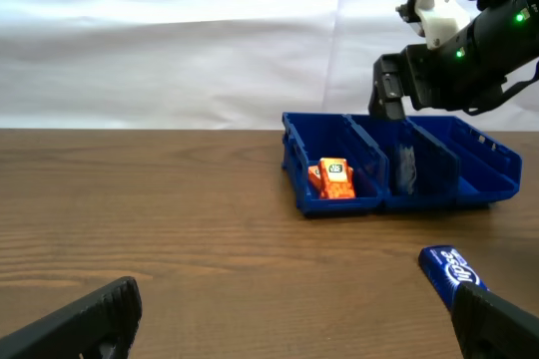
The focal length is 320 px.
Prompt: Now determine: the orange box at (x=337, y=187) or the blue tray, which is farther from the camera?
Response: the blue tray

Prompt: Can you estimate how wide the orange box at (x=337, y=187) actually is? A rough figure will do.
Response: 40 millimetres

